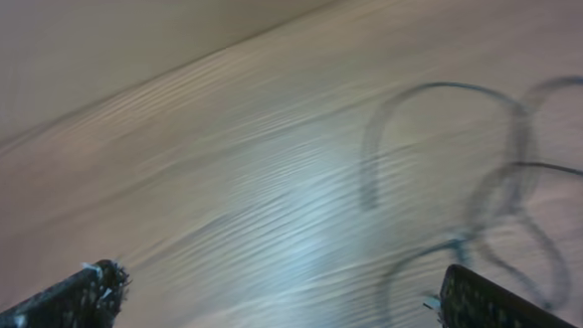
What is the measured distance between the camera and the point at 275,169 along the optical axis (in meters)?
0.461

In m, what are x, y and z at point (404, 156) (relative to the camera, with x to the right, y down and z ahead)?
(0.153, -0.010, 0.440)

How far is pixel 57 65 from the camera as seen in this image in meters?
0.437

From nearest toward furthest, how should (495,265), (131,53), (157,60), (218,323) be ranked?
(495,265) → (218,323) → (131,53) → (157,60)

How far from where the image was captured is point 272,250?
0.435 m

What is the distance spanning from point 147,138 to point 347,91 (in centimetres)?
31.7

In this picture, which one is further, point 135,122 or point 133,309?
point 135,122

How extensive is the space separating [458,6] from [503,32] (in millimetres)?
75

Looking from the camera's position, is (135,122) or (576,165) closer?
(576,165)

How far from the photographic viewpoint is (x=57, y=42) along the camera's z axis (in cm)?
40.4

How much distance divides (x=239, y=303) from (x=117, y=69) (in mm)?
388

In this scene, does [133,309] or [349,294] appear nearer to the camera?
[349,294]

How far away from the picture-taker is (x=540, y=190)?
40.6 cm

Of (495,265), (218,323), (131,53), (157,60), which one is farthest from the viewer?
(157,60)

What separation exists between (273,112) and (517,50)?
35.6 cm

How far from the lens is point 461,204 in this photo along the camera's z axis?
415 mm

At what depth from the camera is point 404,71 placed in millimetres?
468

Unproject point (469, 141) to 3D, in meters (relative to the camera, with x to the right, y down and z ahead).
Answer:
(0.237, -0.030, 0.432)

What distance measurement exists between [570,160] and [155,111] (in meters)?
0.585

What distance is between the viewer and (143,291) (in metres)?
0.447

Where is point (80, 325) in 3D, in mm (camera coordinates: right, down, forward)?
(-49, 38, 74)

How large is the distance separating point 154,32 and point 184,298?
1.218 feet

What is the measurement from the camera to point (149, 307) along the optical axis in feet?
1.447
